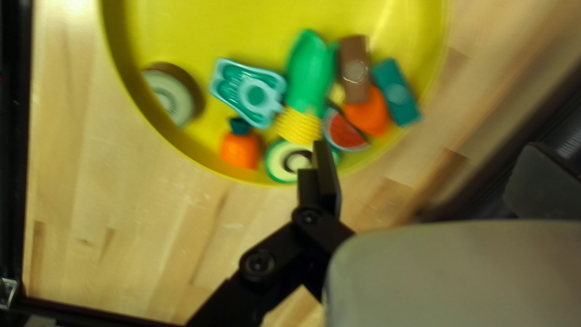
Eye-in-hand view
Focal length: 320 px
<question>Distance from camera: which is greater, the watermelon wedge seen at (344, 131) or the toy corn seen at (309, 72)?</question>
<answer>the watermelon wedge</answer>
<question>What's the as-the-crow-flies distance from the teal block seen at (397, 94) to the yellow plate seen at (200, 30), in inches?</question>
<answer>6.4 in</answer>
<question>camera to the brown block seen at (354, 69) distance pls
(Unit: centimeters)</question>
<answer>24.3 cm</answer>
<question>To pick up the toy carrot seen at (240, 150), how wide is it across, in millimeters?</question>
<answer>32 mm</answer>
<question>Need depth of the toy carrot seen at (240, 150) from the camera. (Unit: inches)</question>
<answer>10.6 in</answer>
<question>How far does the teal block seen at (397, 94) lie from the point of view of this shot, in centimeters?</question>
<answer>25.6 cm</answer>
